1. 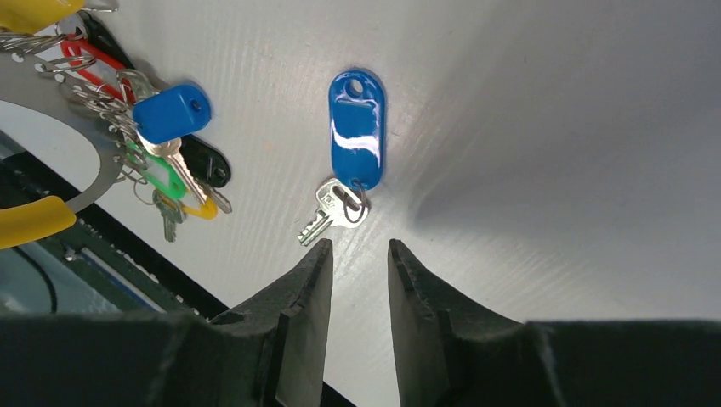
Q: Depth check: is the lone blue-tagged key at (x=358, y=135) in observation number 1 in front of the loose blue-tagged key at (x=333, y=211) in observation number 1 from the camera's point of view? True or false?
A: True.
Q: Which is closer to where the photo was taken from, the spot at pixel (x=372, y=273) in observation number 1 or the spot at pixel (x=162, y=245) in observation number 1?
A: spot at pixel (x=372, y=273) in observation number 1
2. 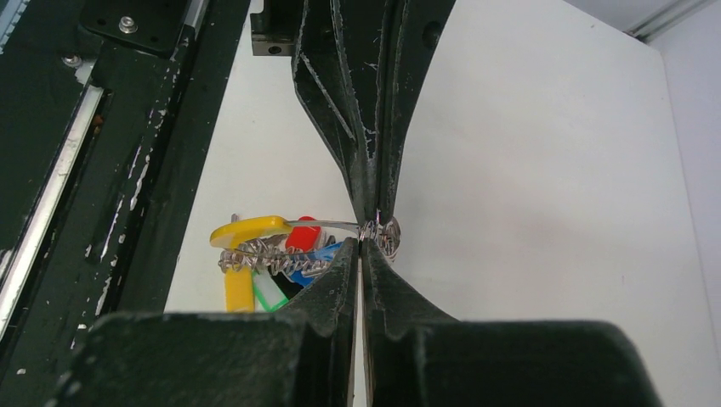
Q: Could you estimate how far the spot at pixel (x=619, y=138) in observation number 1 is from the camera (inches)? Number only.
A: 4.1
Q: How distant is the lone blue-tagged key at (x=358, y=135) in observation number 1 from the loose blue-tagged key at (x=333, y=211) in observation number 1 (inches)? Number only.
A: 1.7
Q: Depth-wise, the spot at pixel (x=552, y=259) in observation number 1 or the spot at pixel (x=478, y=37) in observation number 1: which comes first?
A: spot at pixel (x=478, y=37) in observation number 1
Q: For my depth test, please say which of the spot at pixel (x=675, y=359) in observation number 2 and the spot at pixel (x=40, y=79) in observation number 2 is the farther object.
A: spot at pixel (x=675, y=359) in observation number 2
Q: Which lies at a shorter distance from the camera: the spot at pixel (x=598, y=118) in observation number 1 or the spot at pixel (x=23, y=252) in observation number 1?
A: spot at pixel (x=598, y=118) in observation number 1
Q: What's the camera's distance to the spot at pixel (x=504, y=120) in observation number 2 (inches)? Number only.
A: 18.5
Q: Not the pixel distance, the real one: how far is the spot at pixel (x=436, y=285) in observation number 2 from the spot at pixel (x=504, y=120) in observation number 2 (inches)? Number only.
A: 9.5
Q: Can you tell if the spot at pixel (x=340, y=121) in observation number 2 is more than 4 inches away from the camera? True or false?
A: True.
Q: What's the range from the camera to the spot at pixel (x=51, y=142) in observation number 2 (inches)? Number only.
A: 10.8
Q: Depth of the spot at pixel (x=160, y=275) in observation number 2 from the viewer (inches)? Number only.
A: 11.2
